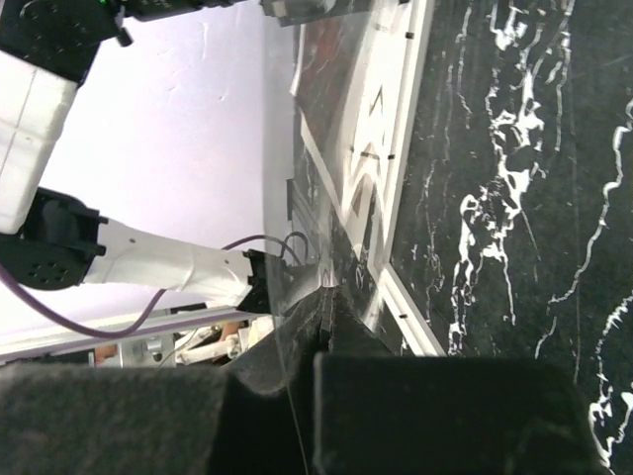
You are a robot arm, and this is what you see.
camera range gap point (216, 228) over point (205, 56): 0.171 m
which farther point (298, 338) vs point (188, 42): Point (188, 42)
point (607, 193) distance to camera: 0.184 m
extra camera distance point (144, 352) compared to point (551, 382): 1.132 m
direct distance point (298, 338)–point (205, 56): 0.756 m
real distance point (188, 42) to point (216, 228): 0.359 m
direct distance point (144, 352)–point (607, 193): 1.186 m
